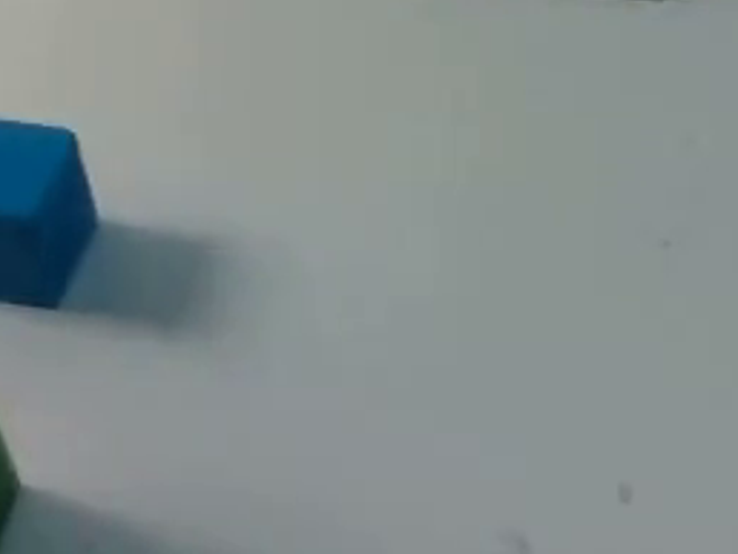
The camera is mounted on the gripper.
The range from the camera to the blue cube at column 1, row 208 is 24.5 inches.
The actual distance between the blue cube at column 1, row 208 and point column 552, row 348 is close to 8.0 inches.
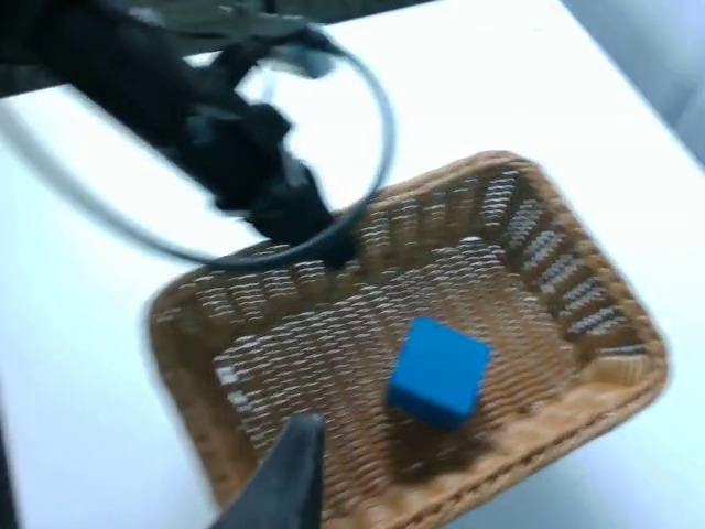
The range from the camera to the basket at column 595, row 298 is 19.8 inches.
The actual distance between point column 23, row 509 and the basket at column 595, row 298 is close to 17.6 inches.
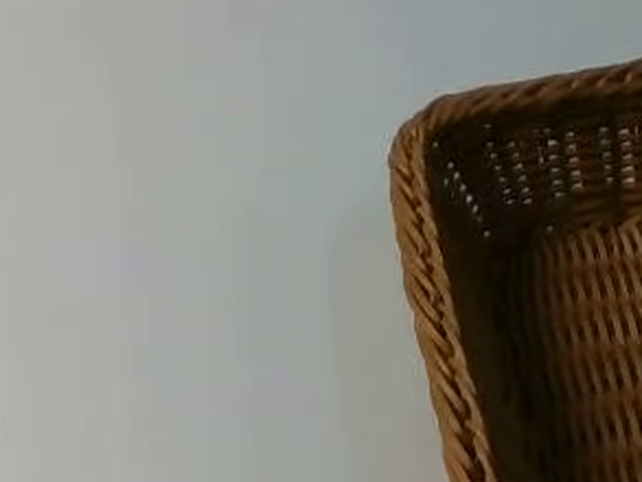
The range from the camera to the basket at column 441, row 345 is 17.7 inches.
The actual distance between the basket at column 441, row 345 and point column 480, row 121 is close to 4.7 inches.
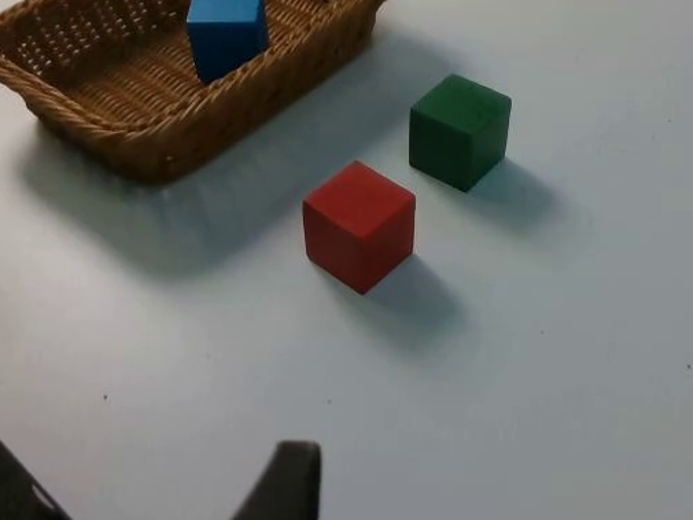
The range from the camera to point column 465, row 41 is 27.3 inches.
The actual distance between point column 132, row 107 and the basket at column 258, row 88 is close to 4.3 inches.
